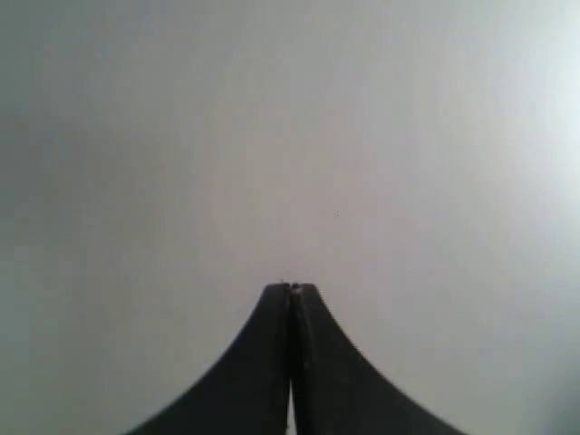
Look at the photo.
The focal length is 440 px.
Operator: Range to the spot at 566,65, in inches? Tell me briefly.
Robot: The spot at 566,65 is at a depth of 16 inches.
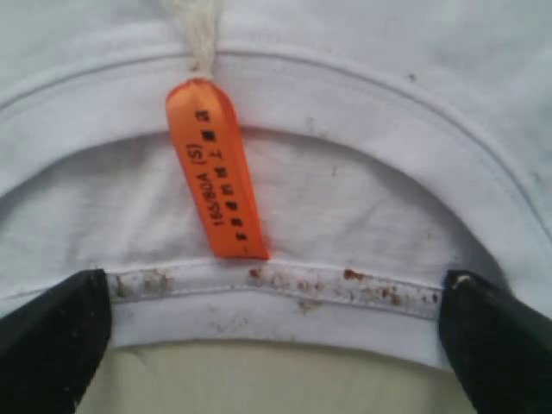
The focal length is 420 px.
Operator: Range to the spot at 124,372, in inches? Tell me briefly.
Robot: The spot at 124,372 is at a depth of 5 inches.
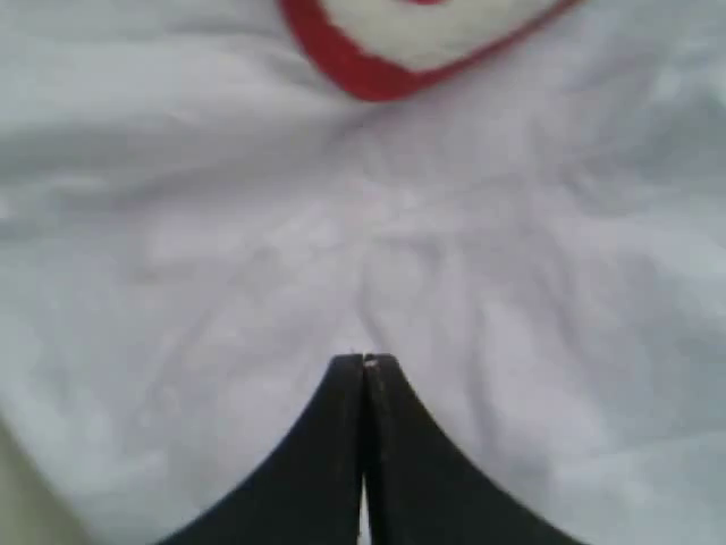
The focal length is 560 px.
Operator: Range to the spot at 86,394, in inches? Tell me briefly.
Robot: The spot at 86,394 is at a depth of 7 inches.
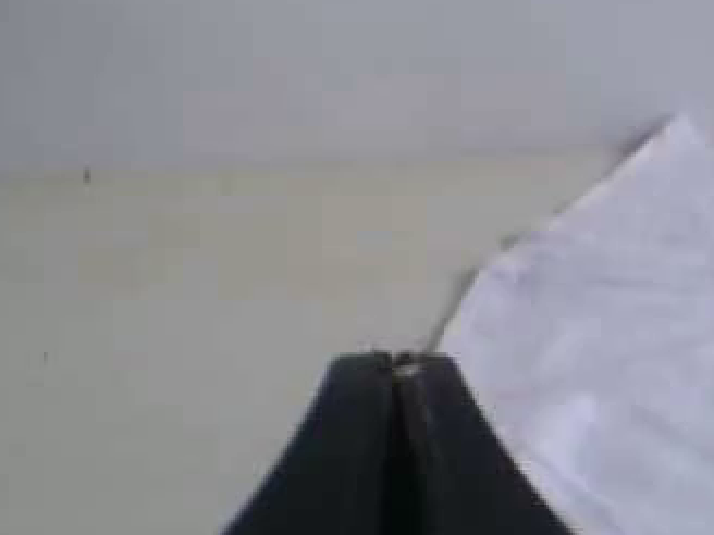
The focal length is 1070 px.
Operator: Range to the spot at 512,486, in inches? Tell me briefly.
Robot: The spot at 512,486 is at a depth of 4 inches.
